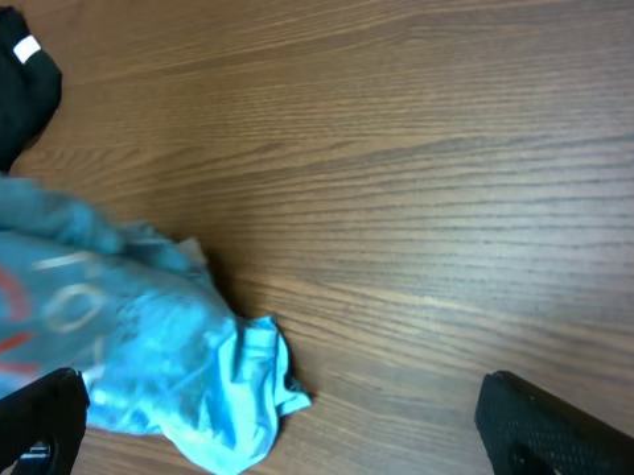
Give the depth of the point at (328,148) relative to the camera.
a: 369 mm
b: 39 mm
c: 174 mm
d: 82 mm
a: 369 mm
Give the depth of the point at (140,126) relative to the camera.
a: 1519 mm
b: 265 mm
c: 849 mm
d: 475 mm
d: 475 mm
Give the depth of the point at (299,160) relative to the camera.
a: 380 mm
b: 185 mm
a: 380 mm
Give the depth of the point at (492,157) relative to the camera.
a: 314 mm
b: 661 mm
a: 314 mm
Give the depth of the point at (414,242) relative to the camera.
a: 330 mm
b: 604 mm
a: 330 mm
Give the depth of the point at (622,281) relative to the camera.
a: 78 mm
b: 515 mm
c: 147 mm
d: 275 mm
d: 275 mm
